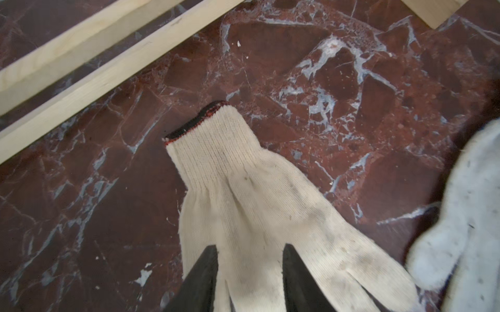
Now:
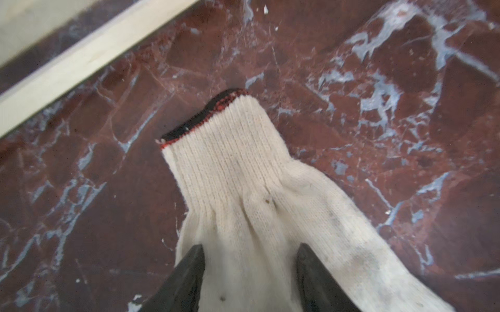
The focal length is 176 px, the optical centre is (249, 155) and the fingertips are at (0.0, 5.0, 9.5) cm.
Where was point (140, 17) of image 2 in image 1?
[145, 51]
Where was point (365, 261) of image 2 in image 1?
[316, 215]
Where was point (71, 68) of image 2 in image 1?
[90, 90]
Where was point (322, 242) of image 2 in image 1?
[286, 206]
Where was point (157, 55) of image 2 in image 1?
[156, 78]
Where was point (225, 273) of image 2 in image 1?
[218, 232]
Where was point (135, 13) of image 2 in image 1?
[141, 49]
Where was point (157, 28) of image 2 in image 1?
[157, 58]
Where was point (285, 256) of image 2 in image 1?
[260, 216]
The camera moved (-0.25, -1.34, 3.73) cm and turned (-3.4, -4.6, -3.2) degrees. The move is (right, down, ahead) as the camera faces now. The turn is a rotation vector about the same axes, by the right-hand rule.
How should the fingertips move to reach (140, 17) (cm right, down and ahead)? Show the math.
Same point in image 1: (145, 51)
Lens distortion: small
Corrected for the turn = (145, 51) rotated by (3.4, 4.6, 3.2) degrees = (166, 36)
Shift in x = 166 - 140 = 26 px
Pixels from centre = 166 - 249 = -83 px
Depth = (focal length · move right - pixels from centre · move ahead) / shift = (176 · (-0.25) - (-83) · 3.73) / 26 = (-44 - (-309.59)) / 26 = 265.59 / 26 = 10.2 cm
Right of the camera ≈ -6.3 cm
Down from the camera ≈ -7.5 cm
Offset = (right, down, depth) - fingertips = (-6.3, -7.5, 10.2) - (0.0, 5.0, 9.5) = (-6.3, -12.5, 0.7) cm
Between the fingers? no
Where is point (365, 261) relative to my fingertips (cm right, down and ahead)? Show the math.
Same point in image 1: (316, 215)
Lens distortion: small
Corrected for the turn = (316, 215) rotated by (3.4, 4.6, 3.2) degrees = (328, 209)
Shift in y = 209 - 261 = -52 px
Pixels from centre = 209 - 155 = 54 px
Depth = (focal length · move down - pixels from centre · move ahead) / shift = (176 · (-1.34) - 54 · 3.73) / (-52) = (-235.84 - 201.42) / (-52) = -437.26 / (-52) = 8.4 cm
Right of the camera ≈ 5.6 cm
Down from the camera ≈ 4.8 cm
Offset = (right, down, depth) - fingertips = (5.6, 4.8, 8.4) - (0.0, 5.0, 9.5) = (5.6, -0.2, -1.1) cm
Between the fingers? no
